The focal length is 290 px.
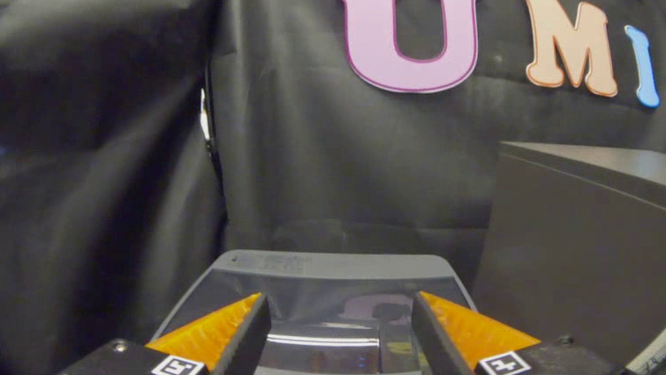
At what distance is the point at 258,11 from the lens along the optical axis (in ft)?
1.46

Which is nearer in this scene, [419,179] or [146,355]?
[146,355]

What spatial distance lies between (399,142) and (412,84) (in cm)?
12.5

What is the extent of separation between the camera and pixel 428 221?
1.752ft

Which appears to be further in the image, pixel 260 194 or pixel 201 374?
pixel 260 194

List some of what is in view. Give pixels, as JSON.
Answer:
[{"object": "tall grey box-like cabinet", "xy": [606, 240]}, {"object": "small grey top-loading washing machine", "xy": [323, 266]}]

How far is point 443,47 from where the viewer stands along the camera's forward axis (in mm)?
448

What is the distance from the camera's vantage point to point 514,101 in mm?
455

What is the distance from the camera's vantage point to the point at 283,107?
0.51m

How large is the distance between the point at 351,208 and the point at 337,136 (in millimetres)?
156

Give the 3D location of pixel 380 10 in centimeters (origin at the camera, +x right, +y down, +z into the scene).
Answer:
(8.3, -37.7, 43.7)

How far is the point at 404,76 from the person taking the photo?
0.47 m

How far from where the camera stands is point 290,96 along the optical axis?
50.0 cm

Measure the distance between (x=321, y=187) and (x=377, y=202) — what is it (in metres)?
0.11

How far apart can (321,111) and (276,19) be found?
234 mm

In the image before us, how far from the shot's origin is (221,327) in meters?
0.11

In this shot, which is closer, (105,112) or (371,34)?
(105,112)

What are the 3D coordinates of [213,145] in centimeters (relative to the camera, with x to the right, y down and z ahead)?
(-23.4, -9.2, 52.5)
